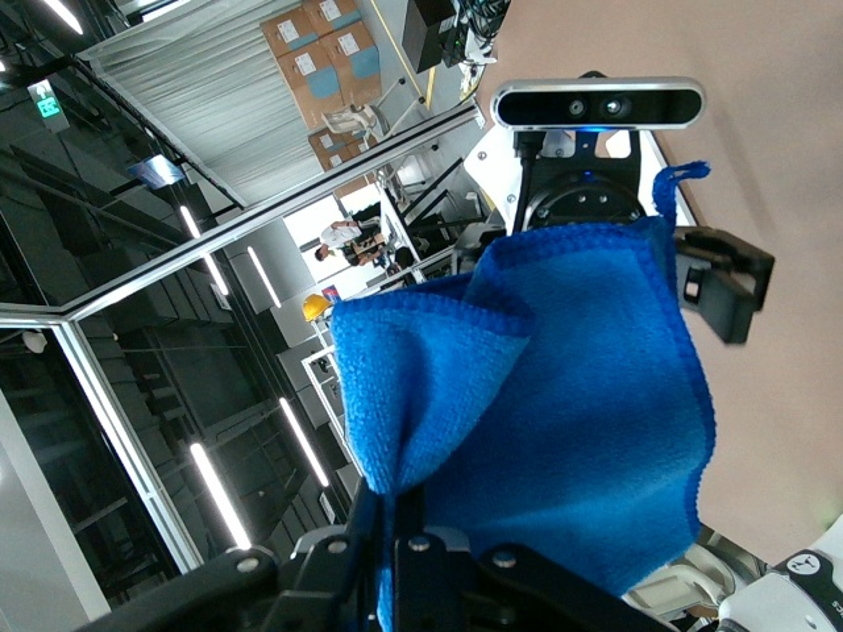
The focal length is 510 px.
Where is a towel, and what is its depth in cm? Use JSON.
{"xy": [531, 387], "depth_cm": 15.7}
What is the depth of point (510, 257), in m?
0.154
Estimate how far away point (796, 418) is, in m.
0.721
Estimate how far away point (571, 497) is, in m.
0.153
